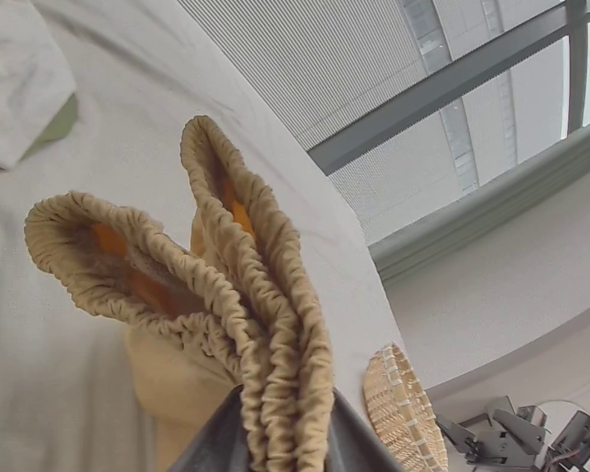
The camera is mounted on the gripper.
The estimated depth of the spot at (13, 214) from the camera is 16.4cm.
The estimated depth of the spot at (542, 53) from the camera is 119.9cm.
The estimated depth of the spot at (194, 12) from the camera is 91.0cm.
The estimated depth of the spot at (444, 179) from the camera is 168.0cm.
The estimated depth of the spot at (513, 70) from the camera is 124.0cm.
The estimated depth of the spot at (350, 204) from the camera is 168.3cm.
